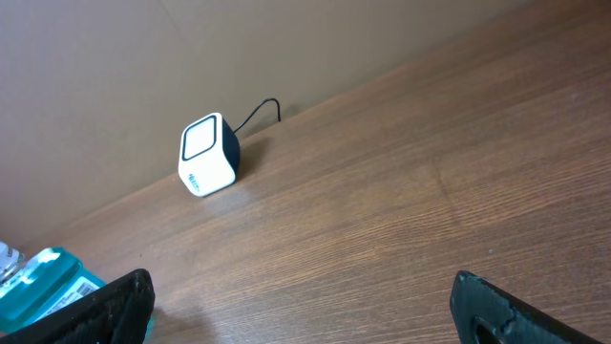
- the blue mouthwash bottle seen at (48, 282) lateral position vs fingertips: left 23.8 centimetres
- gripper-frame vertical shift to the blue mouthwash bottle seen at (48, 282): down 14.2 centimetres
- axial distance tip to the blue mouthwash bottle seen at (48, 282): 14.3 centimetres
